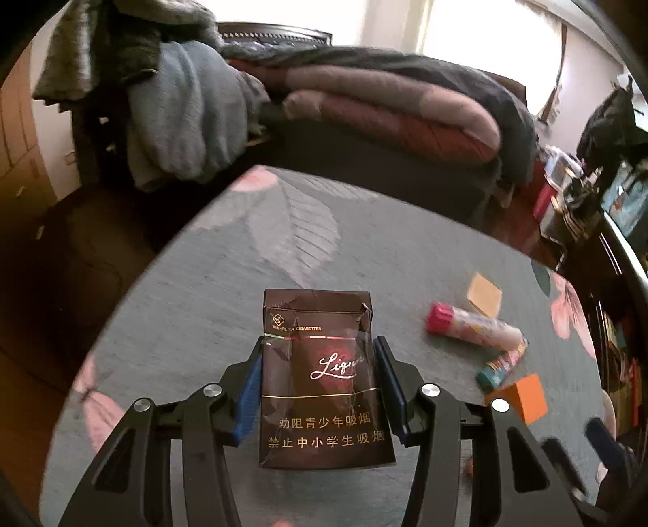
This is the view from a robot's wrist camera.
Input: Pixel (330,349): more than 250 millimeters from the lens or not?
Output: nope
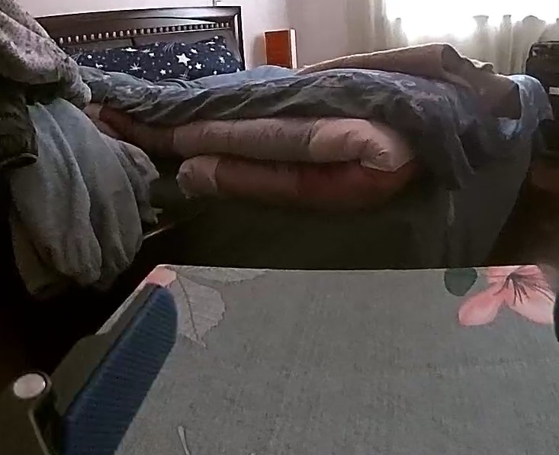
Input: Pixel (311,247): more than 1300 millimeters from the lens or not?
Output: nope
